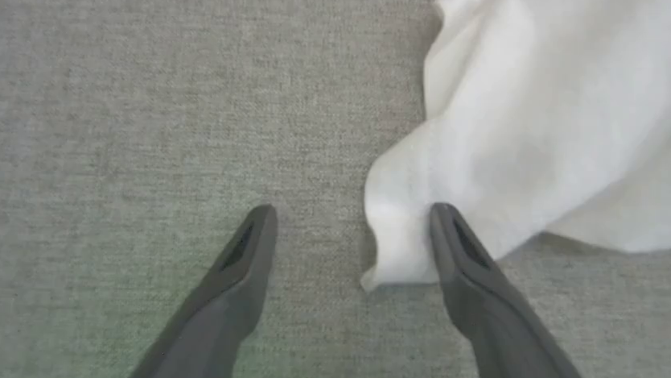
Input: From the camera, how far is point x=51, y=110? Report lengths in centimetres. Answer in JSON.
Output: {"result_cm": 11.2}
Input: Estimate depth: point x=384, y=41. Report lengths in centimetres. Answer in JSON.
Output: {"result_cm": 13.3}
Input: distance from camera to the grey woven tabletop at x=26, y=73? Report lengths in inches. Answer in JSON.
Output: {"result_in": 4.5}
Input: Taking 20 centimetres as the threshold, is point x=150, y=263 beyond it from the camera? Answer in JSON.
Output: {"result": false}
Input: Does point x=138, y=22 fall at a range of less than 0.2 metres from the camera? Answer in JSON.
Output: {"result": true}
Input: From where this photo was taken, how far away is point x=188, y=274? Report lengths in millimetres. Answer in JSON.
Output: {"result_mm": 103}
